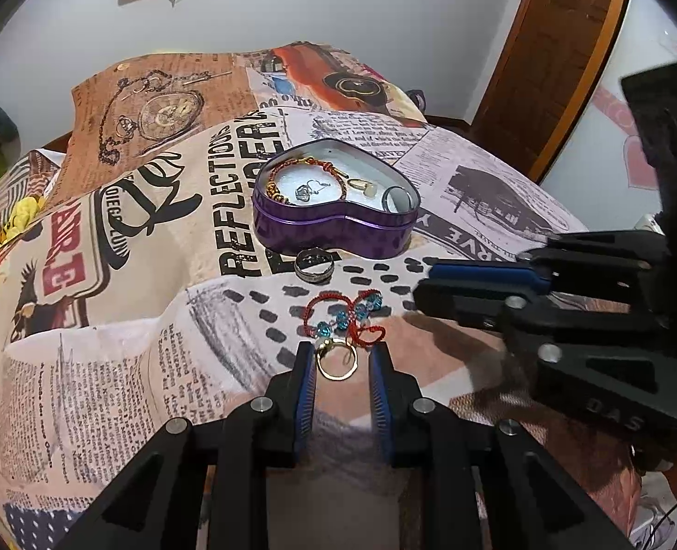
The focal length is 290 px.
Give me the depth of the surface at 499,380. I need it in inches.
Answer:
I'd say 4.3 inches.
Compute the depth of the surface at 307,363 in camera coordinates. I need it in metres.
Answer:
Somewhere near 0.104 metres.
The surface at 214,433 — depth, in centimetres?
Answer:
Around 6.9 centimetres.
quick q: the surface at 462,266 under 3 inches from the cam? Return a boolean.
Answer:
false
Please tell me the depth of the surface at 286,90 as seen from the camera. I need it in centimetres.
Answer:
That's 48.5 centimetres.
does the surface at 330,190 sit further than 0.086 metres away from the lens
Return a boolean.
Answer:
true
